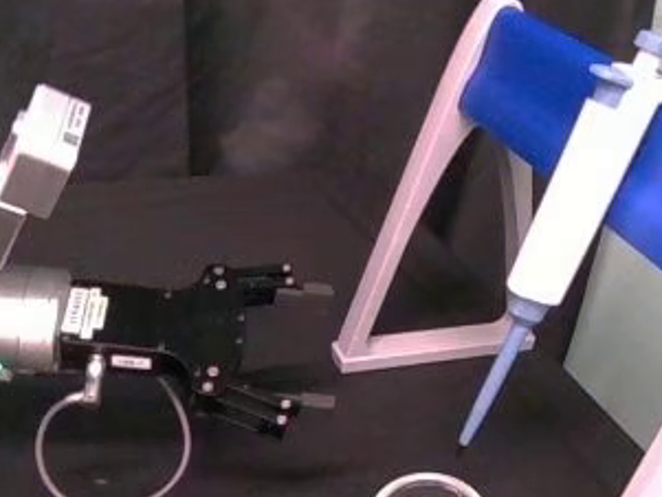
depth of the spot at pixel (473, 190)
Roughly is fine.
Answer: Depth: 1.02 m.
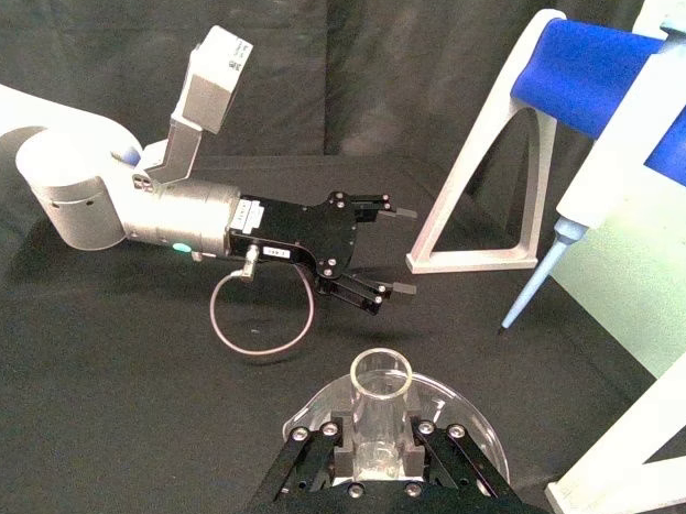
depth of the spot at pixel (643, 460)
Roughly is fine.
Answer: Depth: 0.25 m.
